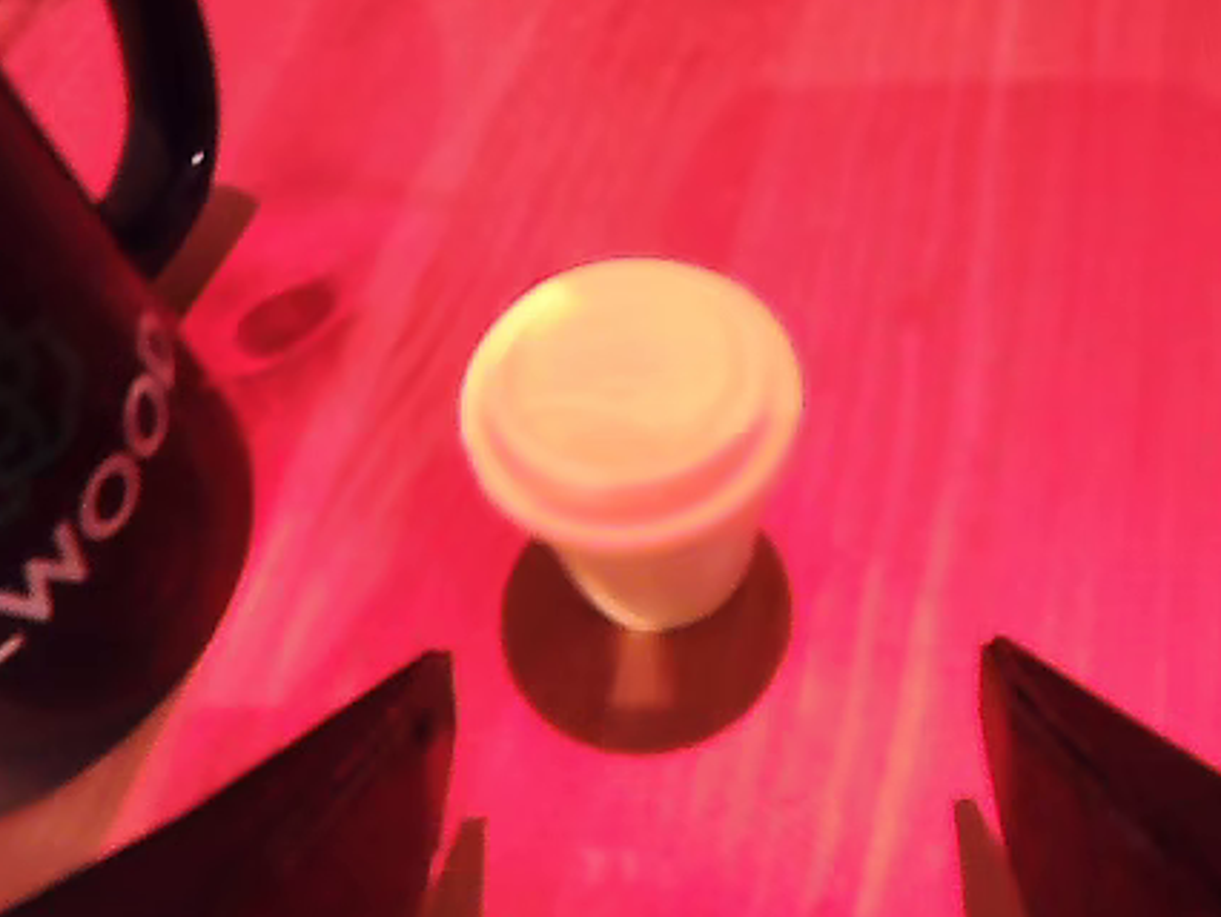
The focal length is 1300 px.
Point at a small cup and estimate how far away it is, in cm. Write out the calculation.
Location: (634, 394)
Edges: (538, 534), (765, 307)
Apparent size = sqrt((765 - 538)^2 + (534 - 307)^2) = 321 px
Actual size ≈ 3.4 cm
Depth = focal length * actual size / apparent size = 1300 * 3.4 / 321 = 13.8 cm
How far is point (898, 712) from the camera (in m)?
0.158
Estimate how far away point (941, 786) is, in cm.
15.3
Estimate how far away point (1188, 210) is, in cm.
19.6
